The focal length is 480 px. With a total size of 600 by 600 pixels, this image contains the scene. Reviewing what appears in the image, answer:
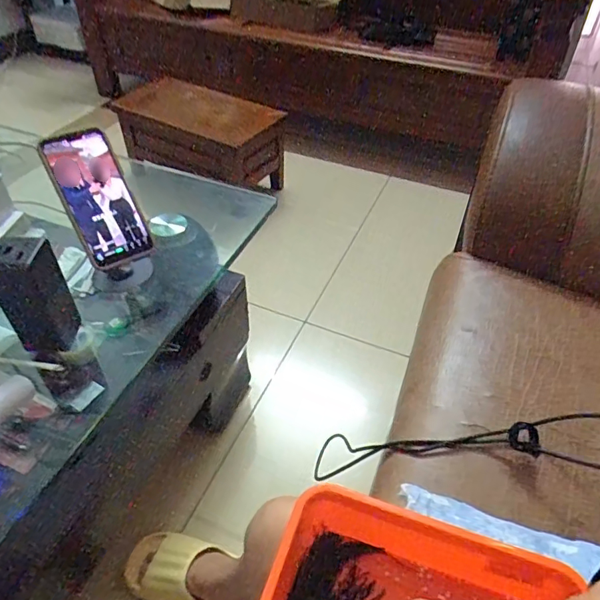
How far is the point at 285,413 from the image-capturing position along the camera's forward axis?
1497 mm

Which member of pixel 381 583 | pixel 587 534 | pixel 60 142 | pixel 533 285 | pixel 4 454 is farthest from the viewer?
pixel 533 285

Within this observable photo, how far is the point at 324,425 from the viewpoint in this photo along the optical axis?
1.514 metres

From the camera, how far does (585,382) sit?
2.055ft

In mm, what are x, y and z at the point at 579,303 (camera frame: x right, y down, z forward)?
(437, 6, 756)

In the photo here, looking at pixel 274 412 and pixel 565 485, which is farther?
pixel 274 412

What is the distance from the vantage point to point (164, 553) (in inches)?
31.19

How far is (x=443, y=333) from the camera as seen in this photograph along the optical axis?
0.682 m

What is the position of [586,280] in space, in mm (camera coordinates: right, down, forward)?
(442, -30, 746)

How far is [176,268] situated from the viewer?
82.5cm

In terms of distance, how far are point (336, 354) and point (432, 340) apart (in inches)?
27.69

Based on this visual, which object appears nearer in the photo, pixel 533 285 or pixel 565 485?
pixel 565 485

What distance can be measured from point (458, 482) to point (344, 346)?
0.796m

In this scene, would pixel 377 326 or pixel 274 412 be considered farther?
pixel 274 412

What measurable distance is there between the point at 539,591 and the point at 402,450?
230 millimetres

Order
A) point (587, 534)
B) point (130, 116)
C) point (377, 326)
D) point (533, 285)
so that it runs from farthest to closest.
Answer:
point (130, 116)
point (377, 326)
point (533, 285)
point (587, 534)

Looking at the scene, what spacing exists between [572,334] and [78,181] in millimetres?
693

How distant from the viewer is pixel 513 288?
0.769 metres

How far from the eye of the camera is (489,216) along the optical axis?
0.805 meters

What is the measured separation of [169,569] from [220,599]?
0.307ft

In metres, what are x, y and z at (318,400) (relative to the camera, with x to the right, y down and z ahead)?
(0.058, 0.308, 1.477)

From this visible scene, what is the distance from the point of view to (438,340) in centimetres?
67.6

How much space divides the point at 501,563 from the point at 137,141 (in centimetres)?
183.9
